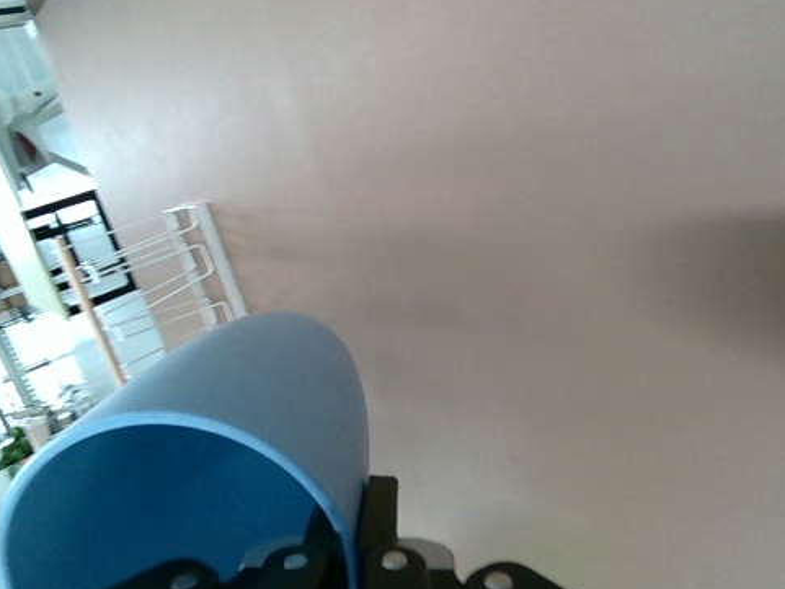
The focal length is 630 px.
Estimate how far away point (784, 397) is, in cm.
33.9
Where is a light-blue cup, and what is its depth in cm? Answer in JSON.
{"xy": [211, 457], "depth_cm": 20.1}
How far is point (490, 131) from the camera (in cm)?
41.8
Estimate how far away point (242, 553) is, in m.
0.18
